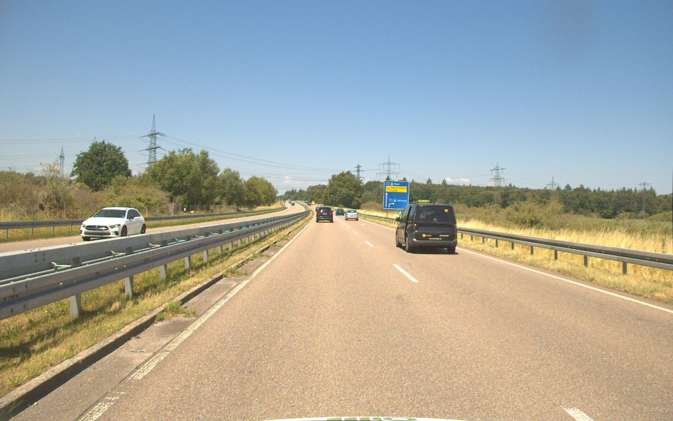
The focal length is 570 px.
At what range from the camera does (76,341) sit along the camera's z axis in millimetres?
5785

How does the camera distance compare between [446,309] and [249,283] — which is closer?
[446,309]

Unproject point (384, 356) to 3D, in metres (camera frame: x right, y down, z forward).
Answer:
(0.45, 1.48, 5.90)

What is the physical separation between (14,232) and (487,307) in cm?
2515

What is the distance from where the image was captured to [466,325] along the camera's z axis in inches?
300

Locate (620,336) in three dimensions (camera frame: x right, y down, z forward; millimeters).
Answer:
(3473, 1538, 7062)

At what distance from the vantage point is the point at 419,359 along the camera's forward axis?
586 centimetres

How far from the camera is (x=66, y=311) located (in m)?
7.43

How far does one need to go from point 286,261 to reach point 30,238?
556 inches

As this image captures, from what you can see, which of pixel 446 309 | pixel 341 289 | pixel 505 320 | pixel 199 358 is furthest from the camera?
pixel 341 289

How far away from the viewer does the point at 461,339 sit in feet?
22.1

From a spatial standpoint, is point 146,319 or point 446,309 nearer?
point 146,319

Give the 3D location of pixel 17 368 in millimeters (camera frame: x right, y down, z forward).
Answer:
(-2801, 1326, 4883)

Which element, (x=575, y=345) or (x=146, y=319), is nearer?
(x=575, y=345)

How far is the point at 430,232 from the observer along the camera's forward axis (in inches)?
768

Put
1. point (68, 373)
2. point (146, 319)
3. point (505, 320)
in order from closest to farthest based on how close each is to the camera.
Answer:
1. point (68, 373)
2. point (146, 319)
3. point (505, 320)

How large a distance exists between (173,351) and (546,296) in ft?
22.5

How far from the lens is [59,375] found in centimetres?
486

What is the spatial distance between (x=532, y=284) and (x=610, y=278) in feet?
6.52

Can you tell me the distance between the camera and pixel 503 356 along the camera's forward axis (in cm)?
597

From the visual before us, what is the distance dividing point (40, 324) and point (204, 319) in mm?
1989

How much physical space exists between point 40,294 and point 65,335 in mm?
553

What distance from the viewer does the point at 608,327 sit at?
758cm
